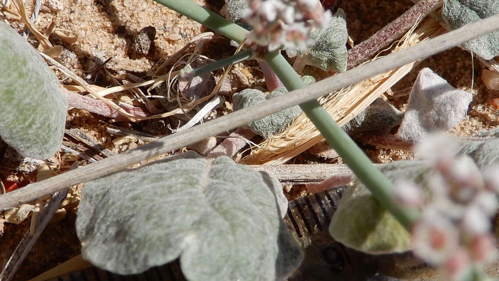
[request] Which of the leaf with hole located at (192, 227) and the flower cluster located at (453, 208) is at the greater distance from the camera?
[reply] the leaf with hole
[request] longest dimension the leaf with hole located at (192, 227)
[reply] approx. 0.7 in
